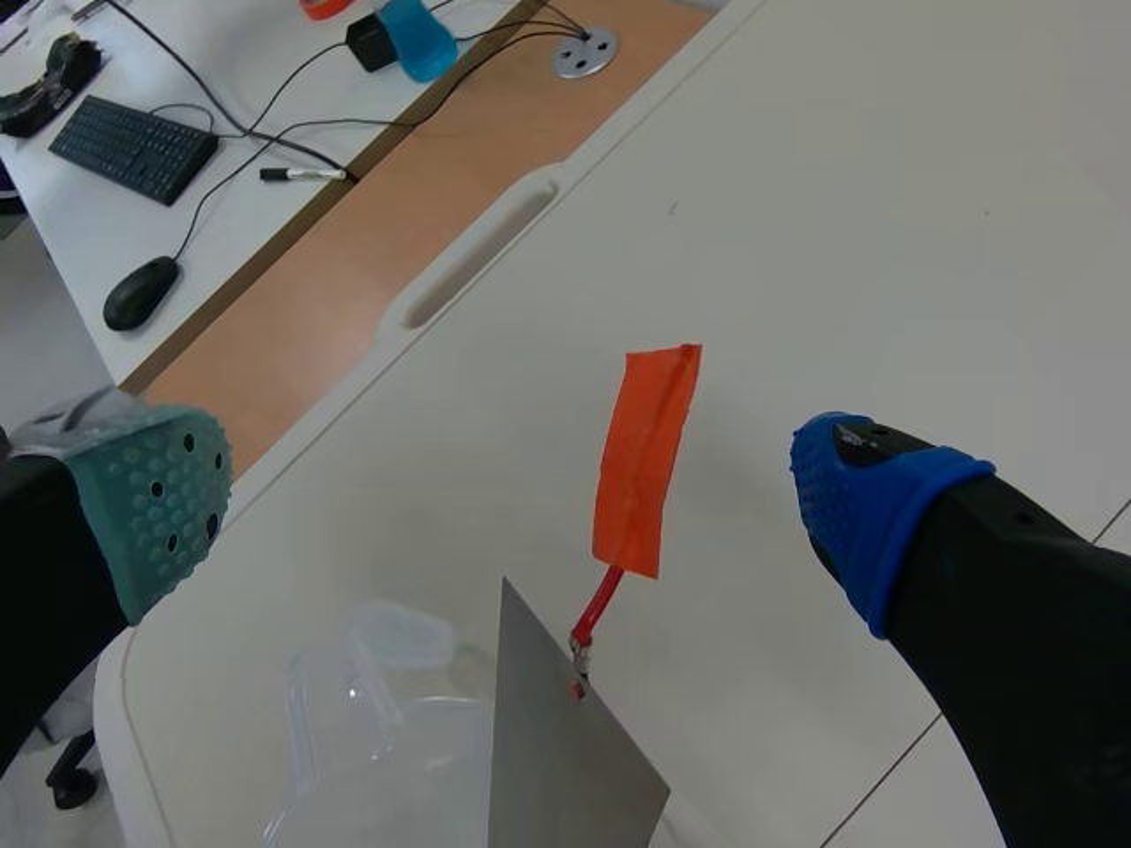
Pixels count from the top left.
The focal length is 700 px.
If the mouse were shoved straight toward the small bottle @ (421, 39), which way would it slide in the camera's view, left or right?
right
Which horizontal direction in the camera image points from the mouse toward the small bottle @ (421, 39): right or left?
right
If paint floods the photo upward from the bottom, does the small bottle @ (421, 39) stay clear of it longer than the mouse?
yes
